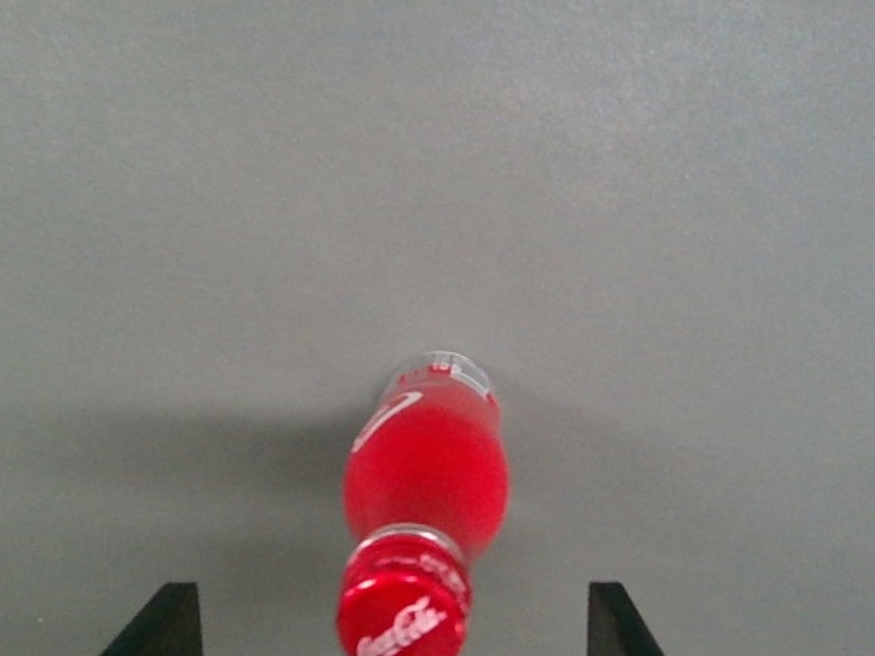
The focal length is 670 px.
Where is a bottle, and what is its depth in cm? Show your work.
Position in the image: (426, 478)
Endpoints: (346, 514), (501, 521)
Apparent span = sqrt((501 - 346)**2 + (521 - 514)**2) = 155 px
True span ~ 4.2 cm
Depth = focal length * true span / apparent span = 670 * 4.2 / 155 = 18.2 cm
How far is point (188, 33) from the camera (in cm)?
28.3
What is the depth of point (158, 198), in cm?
29.6
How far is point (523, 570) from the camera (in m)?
0.324
